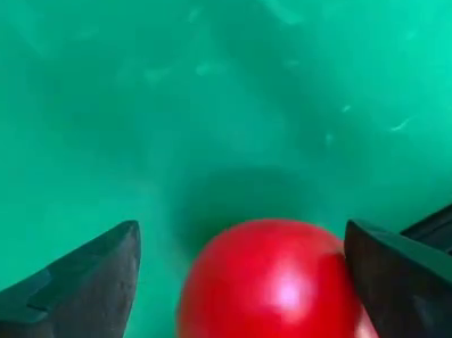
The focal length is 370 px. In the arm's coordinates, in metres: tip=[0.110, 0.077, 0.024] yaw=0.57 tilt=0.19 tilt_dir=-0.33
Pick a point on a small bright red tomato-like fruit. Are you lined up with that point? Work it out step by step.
Small bright red tomato-like fruit: pixel (274, 323)
Going straight down, the gripper lands at: (235, 177)
Offset right in the picture ≈ 0.003 m
Offset up in the picture ≈ -0.014 m
Picture right, in the arm's axes = (cos(yaw), sin(yaw)) = (cos(0.57), sin(0.57)) = (0.842, 0.540)
Picture up, in the arm's axes = (-sin(yaw), cos(yaw)) = (-0.540, 0.842)
Move = offset right × picture right + offset up × picture up = 0.003 × (0.842, 0.540) + (-0.014) × (-0.540, 0.842) = (0.010, -0.010) m
Target = tip + move = (0.110, 0.077) + (0.010, -0.010) = (0.120, 0.067) m
Length of the move = √(0.010² + (-0.010)²) = 0.014 m
Lined up (within 0.02 m)? 0.014 < 0.02, so yes
